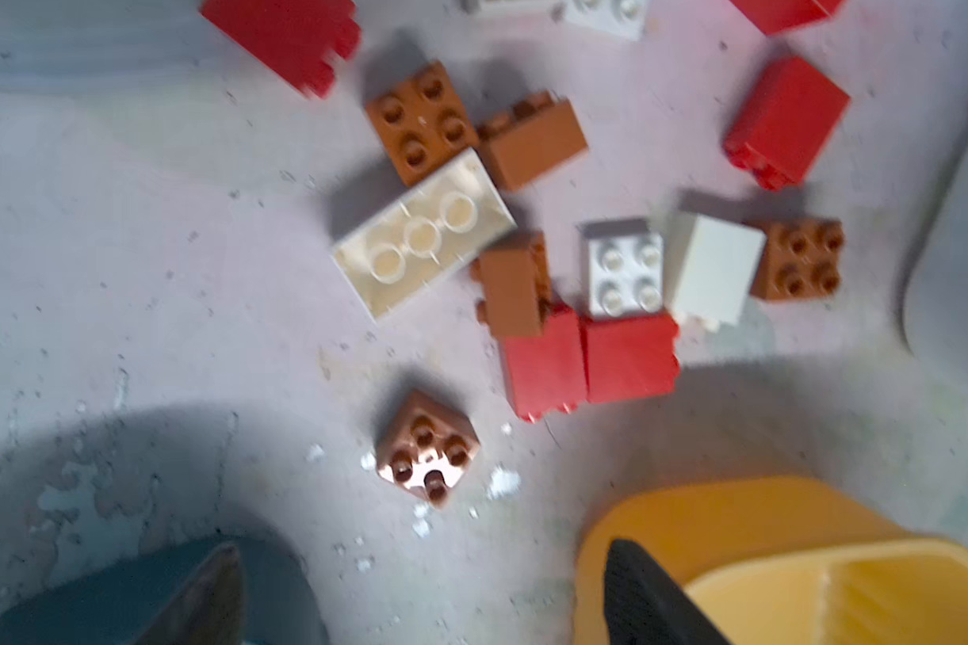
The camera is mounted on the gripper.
Which image direction, right or left, takes a centred tool toward the small red lego located at (270,5)?
Answer:
Left
Should I advise someone starting from the small red lego located at (270,5) to search to the left in the image for the cream curved plastic brick located at (450,216)?
Answer:
No
